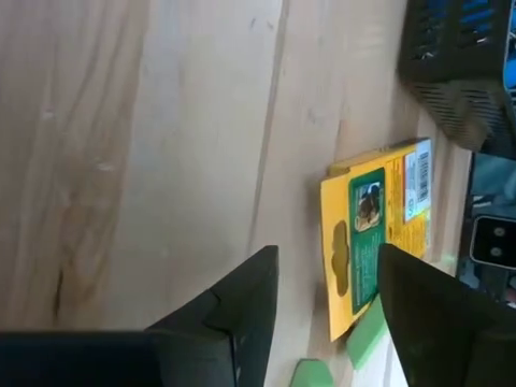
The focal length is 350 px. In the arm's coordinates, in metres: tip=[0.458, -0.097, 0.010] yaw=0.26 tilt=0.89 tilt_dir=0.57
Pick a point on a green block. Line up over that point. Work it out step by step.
Green block: pixel (370, 328)
Spot straight below the gripper: (278, 245)
Gap right in the image ≈ 0.057 m
Gap up in the image ≈ -0.051 m
Image right, in the arm's axes = (cos(yaw), sin(yaw)) = (cos(0.26), sin(0.26)) = (0.966, 0.257)
Image up, in the arm's axes = (-sin(yaw), cos(yaw)) = (-0.257, 0.966)
Move = gap right × image right + gap up × image up = 0.057 × (0.966, 0.257) + (-0.051) × (-0.257, 0.966) = (0.068, -0.035) m
Goal = tip + move = (0.458, -0.097) + (0.068, -0.035) = (0.526, -0.132) m
Length of the move = √(0.068² + (-0.035)²) = 0.076 m
Already lined up (within 0.02 m)? 0.076 ≥ 0.02, so no
